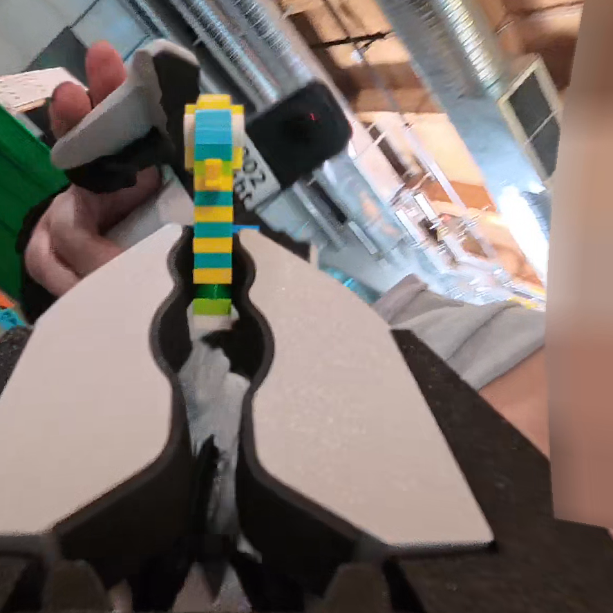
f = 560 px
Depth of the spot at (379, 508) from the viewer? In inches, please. 2.8 in
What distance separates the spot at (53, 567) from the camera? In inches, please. 2.3 in
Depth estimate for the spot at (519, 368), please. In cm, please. 37.5 cm
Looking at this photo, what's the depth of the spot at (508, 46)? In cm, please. 397.7 cm
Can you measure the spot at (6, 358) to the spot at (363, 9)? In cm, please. 518.6 cm
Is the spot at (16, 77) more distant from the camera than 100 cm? yes
